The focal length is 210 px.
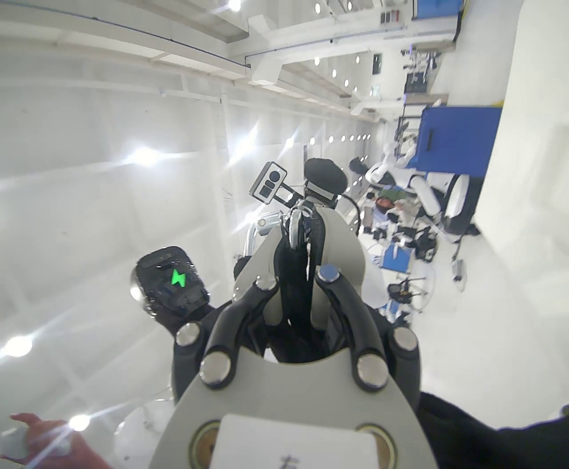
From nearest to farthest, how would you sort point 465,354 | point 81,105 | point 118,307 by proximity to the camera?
point 465,354
point 81,105
point 118,307

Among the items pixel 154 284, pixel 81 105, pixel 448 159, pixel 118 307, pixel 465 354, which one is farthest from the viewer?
pixel 118 307

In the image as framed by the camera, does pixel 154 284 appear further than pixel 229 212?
No

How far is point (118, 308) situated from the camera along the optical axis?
2.969 metres

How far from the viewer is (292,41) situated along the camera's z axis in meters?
3.710

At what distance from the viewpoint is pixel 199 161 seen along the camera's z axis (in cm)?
370.4

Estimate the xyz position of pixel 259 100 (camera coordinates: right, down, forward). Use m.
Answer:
(-0.667, -2.759, 4.626)

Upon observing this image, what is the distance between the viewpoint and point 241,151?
442.0 centimetres

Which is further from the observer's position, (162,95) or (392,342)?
(162,95)

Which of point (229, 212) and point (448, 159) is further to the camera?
point (229, 212)

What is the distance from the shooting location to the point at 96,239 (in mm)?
2657

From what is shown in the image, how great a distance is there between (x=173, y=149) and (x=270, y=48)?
8.615 ft

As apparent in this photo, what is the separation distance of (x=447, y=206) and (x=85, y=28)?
4.218m

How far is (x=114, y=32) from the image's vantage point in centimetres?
208.4

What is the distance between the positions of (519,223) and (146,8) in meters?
4.224

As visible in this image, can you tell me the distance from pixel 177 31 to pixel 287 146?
3.225 meters

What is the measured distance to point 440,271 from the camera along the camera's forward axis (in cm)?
296.2

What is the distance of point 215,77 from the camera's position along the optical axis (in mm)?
3683

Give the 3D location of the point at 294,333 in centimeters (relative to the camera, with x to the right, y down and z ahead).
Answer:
(0.2, 5.1, 9.7)

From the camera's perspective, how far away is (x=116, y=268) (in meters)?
2.896

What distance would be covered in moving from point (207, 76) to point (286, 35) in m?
1.641

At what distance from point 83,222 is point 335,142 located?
6887 mm

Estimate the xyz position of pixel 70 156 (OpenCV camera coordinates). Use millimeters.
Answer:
(-2651, -810, 2284)
